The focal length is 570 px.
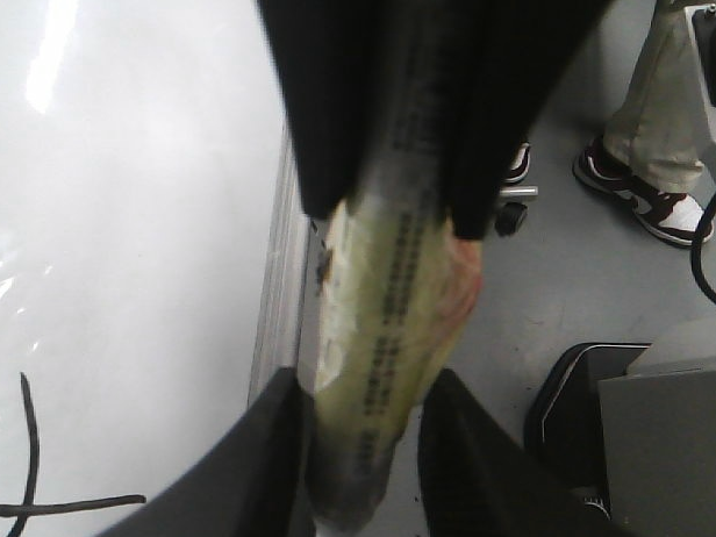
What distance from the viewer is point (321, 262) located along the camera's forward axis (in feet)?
0.317

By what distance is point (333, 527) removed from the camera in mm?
109

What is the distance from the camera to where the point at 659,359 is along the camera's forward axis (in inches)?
30.91

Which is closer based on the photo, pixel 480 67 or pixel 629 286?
pixel 480 67

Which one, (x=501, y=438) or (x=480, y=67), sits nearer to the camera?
(x=480, y=67)

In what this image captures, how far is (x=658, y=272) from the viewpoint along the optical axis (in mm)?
1070

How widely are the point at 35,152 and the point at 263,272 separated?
99 millimetres

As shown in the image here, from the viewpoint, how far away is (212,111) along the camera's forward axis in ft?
0.849

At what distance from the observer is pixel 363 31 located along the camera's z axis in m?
0.069

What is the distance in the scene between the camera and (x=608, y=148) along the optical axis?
1.036 metres

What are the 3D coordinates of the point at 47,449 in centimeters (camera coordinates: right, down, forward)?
(-9.8, 5.7, 18.6)

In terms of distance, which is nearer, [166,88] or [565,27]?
[565,27]

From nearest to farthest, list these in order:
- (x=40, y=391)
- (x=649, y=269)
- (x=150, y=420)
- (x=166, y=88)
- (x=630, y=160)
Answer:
(x=40, y=391)
(x=150, y=420)
(x=166, y=88)
(x=630, y=160)
(x=649, y=269)

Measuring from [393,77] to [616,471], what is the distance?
0.813 metres

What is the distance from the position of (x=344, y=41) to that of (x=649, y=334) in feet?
3.629

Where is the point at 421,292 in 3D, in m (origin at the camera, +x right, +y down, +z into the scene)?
(0.010, 0.004, 0.088)

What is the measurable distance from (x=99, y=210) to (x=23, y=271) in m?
0.034

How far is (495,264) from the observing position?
1.119 meters

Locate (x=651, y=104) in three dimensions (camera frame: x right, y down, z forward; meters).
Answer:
(0.469, -0.263, 0.911)

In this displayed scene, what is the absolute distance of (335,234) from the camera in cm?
8.9

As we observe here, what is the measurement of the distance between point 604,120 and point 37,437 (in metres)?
1.245

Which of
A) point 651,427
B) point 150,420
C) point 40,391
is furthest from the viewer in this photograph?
point 651,427

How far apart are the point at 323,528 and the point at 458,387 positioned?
1.48 inches
